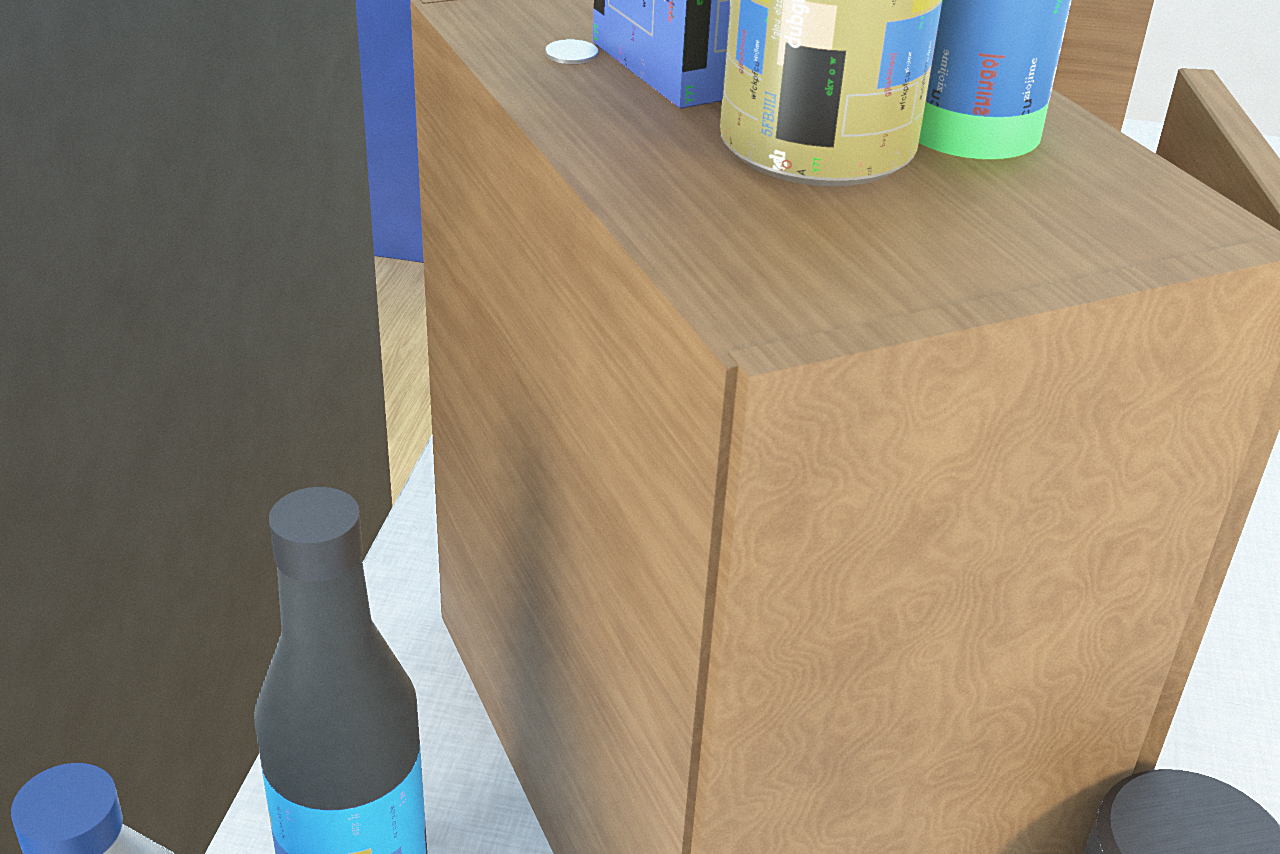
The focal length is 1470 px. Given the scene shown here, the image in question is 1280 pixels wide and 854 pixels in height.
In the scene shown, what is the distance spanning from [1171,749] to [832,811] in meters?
0.300

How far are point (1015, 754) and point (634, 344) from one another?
0.740ft

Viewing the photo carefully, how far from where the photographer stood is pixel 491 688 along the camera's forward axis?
71.4 centimetres

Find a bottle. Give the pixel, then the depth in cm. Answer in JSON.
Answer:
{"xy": [335, 697], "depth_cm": 51.9}

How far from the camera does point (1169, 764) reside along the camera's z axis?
72.6 cm

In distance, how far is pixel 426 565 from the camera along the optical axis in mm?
822

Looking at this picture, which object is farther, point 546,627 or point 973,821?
point 546,627

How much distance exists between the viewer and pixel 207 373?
1256 millimetres

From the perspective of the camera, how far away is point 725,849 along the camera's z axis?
0.497 m

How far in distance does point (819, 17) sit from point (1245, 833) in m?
0.348

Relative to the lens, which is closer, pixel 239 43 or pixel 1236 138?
pixel 1236 138

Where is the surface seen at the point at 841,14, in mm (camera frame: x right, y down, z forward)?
(60, -122, 433)

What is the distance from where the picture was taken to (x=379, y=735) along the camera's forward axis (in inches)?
20.89

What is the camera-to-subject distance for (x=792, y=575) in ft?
1.413

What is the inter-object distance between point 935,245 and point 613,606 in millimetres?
168

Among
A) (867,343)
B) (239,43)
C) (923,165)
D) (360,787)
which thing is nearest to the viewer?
(867,343)

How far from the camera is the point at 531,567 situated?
0.600m

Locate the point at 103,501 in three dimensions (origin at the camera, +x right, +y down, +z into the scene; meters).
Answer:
(-0.406, 0.056, 1.110)
